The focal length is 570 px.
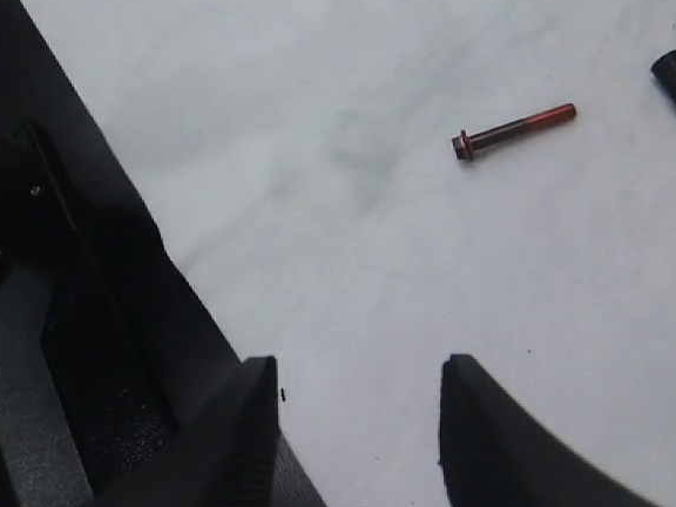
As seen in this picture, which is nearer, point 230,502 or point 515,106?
point 230,502

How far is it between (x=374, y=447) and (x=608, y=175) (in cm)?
20.5

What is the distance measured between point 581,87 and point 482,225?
0.101 m

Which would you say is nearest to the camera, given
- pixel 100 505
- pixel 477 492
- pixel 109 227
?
pixel 100 505

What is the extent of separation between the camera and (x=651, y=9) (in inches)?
12.92

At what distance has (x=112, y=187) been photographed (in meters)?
0.466

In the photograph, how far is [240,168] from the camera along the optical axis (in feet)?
1.388

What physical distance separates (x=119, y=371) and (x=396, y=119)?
0.260 m

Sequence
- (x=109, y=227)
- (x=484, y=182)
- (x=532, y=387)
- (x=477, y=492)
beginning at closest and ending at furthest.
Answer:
1. (x=477, y=492)
2. (x=532, y=387)
3. (x=484, y=182)
4. (x=109, y=227)

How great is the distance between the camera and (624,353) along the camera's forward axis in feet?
0.988

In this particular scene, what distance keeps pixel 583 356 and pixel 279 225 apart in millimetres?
207

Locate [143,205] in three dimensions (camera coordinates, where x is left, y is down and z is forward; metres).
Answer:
(0.149, -0.037, 0.448)

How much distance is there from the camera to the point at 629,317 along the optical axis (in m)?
0.304

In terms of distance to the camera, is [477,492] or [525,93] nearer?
[477,492]

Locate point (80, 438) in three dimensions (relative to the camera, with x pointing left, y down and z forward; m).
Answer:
(0.178, 0.127, 0.415)

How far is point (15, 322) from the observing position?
1.518ft

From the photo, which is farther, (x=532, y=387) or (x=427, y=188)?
(x=427, y=188)

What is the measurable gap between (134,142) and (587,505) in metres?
0.461

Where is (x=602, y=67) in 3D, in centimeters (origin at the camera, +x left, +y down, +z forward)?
(-15.6, -11.0, 33.4)

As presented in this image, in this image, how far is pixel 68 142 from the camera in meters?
0.498

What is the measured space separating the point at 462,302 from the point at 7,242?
0.361 metres

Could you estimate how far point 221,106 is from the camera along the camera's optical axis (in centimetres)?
44.2

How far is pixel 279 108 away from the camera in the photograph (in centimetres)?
42.0
